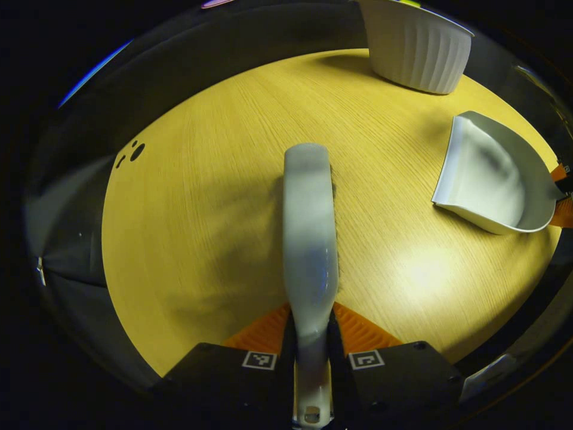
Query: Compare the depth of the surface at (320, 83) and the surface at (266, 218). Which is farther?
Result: The surface at (320, 83)
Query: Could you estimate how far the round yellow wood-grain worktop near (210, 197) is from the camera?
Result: About 24 centimetres
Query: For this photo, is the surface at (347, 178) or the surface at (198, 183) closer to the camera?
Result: The surface at (347, 178)
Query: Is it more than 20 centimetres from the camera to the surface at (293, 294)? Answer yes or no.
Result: No
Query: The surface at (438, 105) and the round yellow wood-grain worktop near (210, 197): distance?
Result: About 42 centimetres
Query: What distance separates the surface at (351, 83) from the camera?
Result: About 26 centimetres
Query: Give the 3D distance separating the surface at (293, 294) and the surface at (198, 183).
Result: About 22 centimetres
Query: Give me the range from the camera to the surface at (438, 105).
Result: About 21 centimetres
